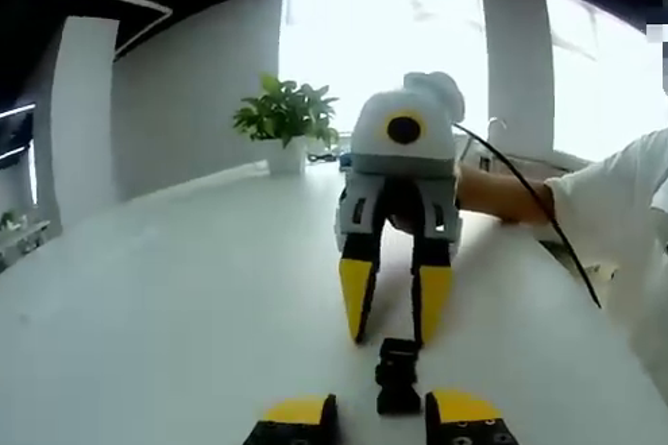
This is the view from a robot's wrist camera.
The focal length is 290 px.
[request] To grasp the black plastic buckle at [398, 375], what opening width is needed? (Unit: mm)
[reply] 21
